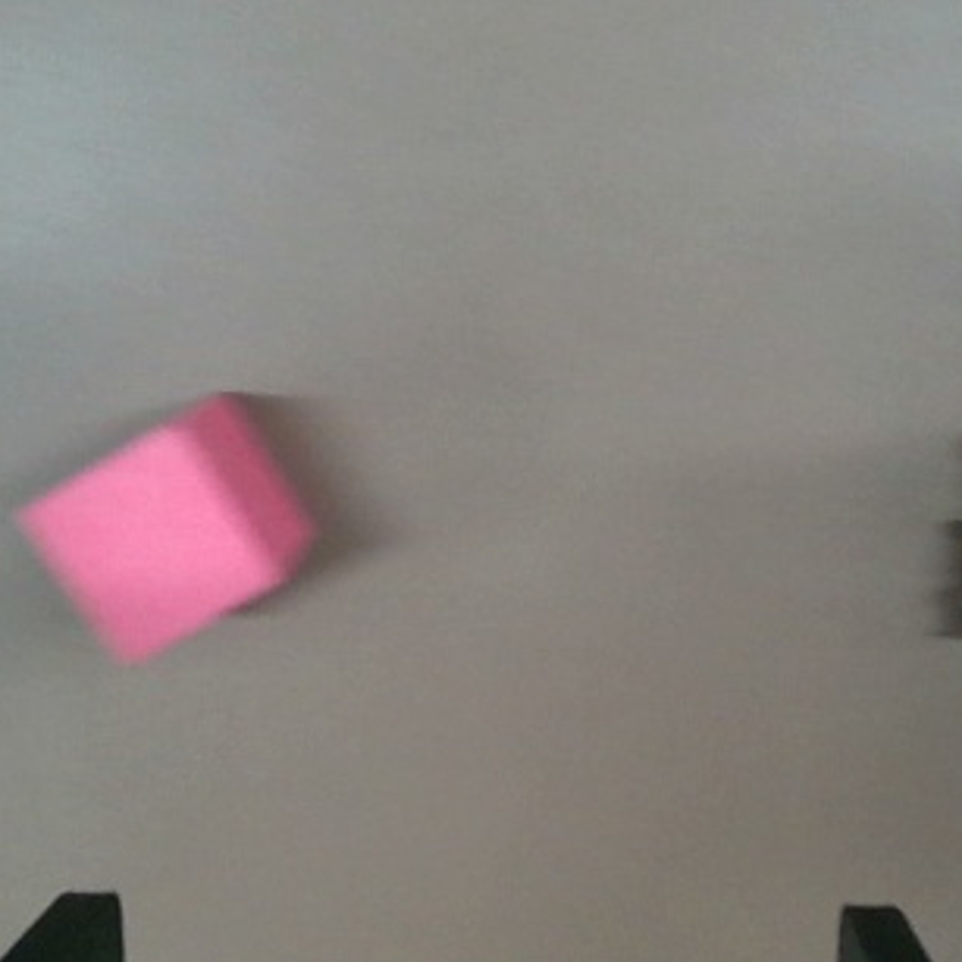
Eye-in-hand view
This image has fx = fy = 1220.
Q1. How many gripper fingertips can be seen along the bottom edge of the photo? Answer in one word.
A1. Two

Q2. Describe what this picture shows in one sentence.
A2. A pink block sits on a plain grey surface, with two dark gripper tips at the bottom corners and part of a dark object at the right edge.

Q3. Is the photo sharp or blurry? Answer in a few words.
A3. Blurry, with soft edges

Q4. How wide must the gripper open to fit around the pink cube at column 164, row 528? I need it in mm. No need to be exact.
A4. 83 millimetres

